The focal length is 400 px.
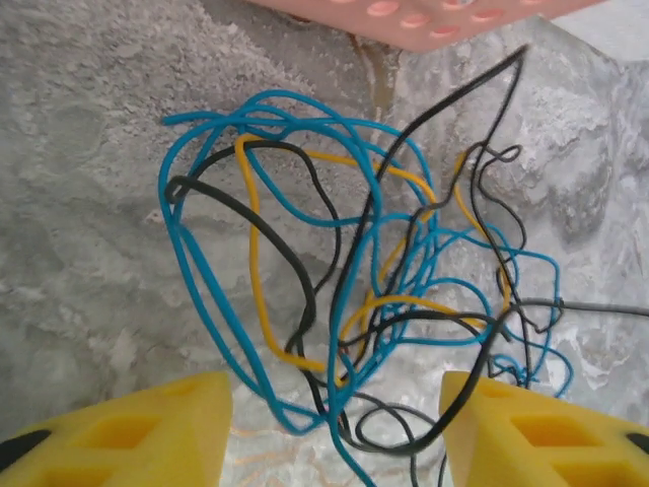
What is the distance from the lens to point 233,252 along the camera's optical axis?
0.368ft

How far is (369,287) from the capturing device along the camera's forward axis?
0.146m

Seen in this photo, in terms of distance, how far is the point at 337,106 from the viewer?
13.4 centimetres

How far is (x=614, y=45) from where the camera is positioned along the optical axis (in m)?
0.242

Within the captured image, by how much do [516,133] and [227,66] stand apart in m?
0.165

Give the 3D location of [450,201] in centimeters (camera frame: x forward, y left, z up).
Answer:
(17.6, -5.4, 1.9)

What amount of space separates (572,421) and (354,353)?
0.246ft

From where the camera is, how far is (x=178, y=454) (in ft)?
0.204

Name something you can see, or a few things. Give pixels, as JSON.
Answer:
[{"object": "cables", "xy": [345, 275]}]

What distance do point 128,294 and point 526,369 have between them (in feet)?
0.712

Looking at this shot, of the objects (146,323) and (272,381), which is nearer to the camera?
(146,323)

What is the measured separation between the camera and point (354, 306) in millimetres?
141

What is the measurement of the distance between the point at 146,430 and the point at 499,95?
20.5 centimetres

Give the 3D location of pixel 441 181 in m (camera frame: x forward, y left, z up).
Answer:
(0.171, -0.048, 0.027)

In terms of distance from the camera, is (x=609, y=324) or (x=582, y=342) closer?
(x=582, y=342)

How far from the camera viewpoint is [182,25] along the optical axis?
0.101 metres

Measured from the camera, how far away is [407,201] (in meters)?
0.158

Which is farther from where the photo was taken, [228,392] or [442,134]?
[442,134]
